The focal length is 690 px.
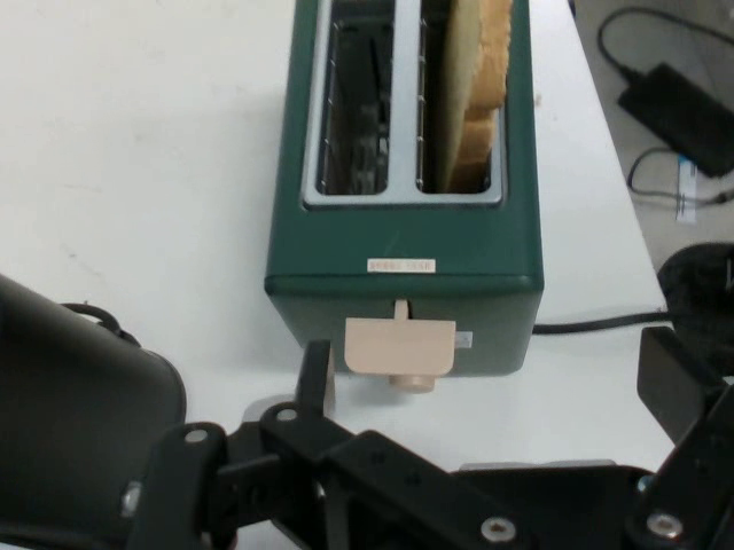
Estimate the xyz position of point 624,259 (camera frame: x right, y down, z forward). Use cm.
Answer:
(17.2, -1.0, 46.7)

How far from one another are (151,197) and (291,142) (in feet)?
0.740

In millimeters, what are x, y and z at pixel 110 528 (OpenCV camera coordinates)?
(-136, 135, 370)

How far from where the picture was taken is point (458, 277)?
30.3cm

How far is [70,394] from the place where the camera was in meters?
0.327

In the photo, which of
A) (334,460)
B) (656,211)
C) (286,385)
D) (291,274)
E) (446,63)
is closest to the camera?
(334,460)

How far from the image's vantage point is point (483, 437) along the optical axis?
0.430 m

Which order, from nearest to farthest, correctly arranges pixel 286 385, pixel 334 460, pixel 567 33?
pixel 334 460, pixel 286 385, pixel 567 33

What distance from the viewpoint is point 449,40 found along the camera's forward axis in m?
0.381

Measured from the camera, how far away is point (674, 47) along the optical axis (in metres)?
1.207

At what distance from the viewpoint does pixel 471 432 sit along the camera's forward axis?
16.99 inches

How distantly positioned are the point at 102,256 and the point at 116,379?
0.171m

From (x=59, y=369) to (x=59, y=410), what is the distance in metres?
0.019

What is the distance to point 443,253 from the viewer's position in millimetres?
306

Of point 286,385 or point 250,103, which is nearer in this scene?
point 286,385

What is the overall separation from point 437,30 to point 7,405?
29.2 centimetres

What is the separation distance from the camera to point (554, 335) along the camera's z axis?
1.478ft

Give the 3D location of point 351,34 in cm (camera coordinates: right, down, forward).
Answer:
(-1.0, -14.2, 41.3)

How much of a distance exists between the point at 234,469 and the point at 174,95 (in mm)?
497

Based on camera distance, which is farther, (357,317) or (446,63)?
(446,63)

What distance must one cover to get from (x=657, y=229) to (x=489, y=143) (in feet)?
2.787

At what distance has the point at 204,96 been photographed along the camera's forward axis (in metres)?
0.564
